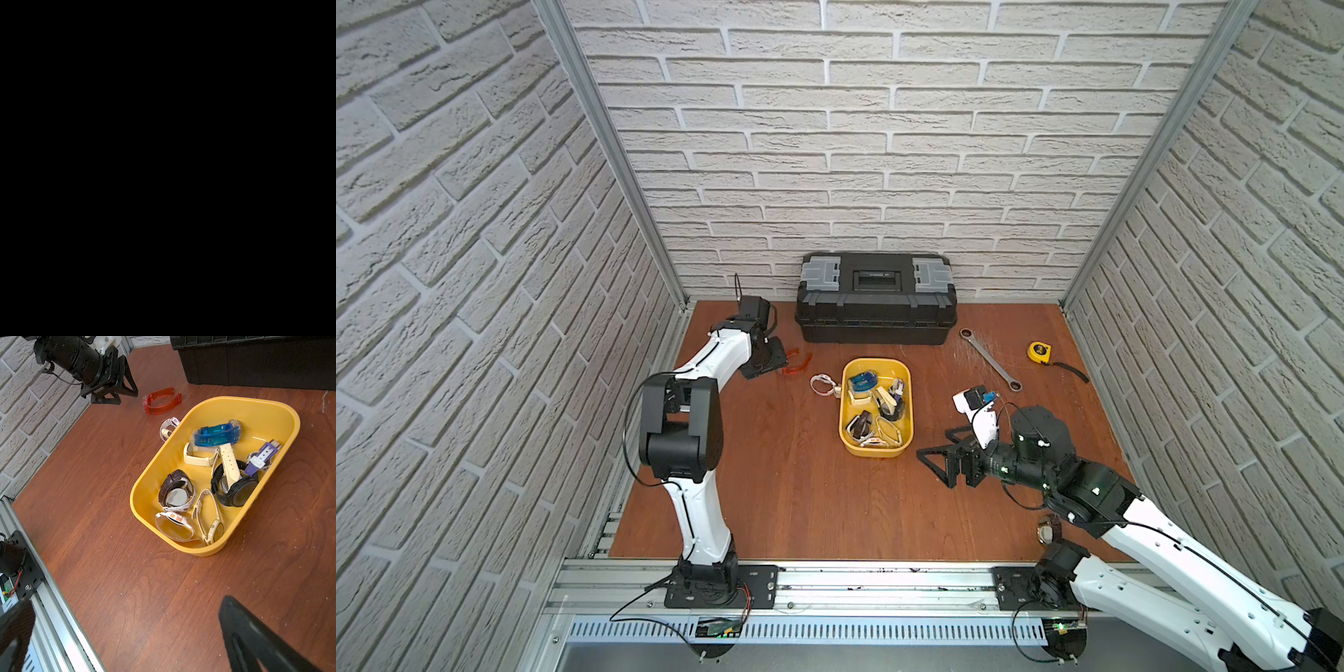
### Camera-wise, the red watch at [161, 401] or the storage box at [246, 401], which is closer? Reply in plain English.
the storage box

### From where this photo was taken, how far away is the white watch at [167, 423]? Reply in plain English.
About 44.1 centimetres from the camera.

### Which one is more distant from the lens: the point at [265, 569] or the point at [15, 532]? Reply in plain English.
Farther: the point at [15, 532]

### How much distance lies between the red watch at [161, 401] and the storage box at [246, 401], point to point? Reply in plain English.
~24.2 centimetres

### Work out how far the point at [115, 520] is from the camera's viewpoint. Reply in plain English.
Roughly 38.1 centimetres.

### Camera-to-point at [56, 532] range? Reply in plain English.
I'd say 41.7 centimetres.

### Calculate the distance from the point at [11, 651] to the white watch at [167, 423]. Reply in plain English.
Straight line: 44.5 centimetres.

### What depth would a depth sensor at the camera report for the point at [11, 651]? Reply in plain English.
About 6.1 centimetres from the camera.

